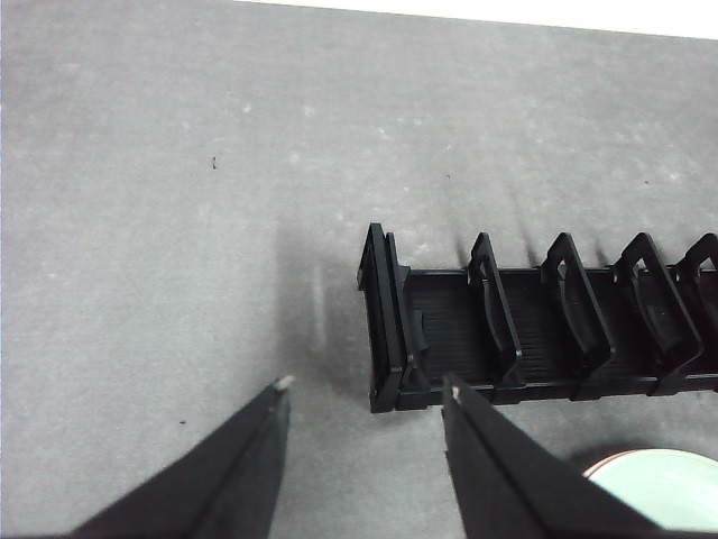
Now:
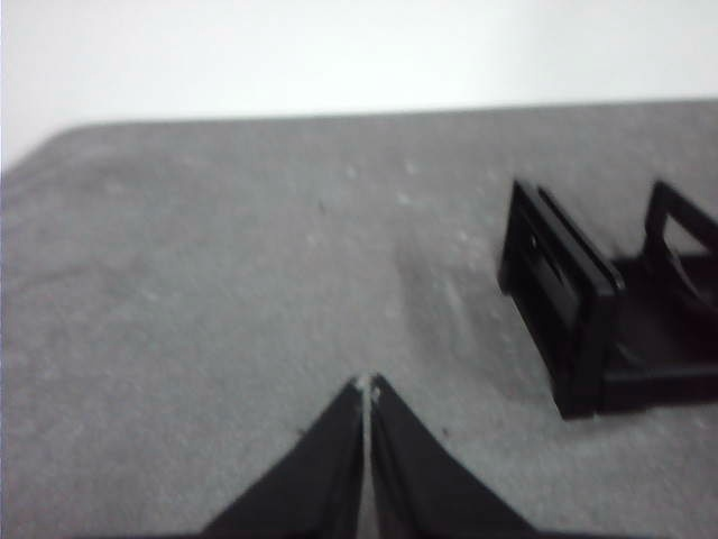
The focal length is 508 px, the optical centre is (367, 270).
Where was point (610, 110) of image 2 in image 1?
[517, 38]
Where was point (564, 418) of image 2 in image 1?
[372, 412]
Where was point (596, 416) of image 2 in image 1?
[394, 411]
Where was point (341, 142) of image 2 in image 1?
[241, 54]
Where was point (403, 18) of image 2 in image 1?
out of view
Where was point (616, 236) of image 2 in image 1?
[465, 231]
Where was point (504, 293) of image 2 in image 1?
[359, 289]
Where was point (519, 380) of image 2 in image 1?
[349, 378]
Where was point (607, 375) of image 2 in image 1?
[401, 394]
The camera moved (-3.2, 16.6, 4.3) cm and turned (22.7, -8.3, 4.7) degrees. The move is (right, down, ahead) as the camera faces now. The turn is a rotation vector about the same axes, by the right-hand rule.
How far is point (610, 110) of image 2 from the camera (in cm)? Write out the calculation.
In image 1: (517, 38)
Lens distortion: small
Without the rotation = (517, 38) rotated by (-22.7, 8.3, -4.7) degrees = (572, 235)
Disparity in y = 235 - 110 = 125 px
Pixels from centre = 235 - 270 = -35 px
Depth = (focal length * move down - pixels from centre * move ahead) / disparity = (508 * 16.6 - (-35) * 4.3) / 125 = (8432.8 - (-150.5)) / 125 = 8583.3 / 125 = 68.7 cm
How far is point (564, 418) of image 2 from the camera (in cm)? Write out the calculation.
In image 1: (372, 412)
Lens distortion: small
Without the rotation = (372, 412) rotated by (-22.7, 8.3, -4.7) degrees = (481, 672)
Disparity in y = 672 - 418 = 254 px
Pixels from centre = 672 - 270 = 402 px
Depth = (focal length * move down - pixels from centre * move ahead) / disparity = (508 * 16.6 - 402 * 4.3) / 254 = (8432.8 - 1728.6) / 254 = 6704.2 / 254 = 26.4 cm
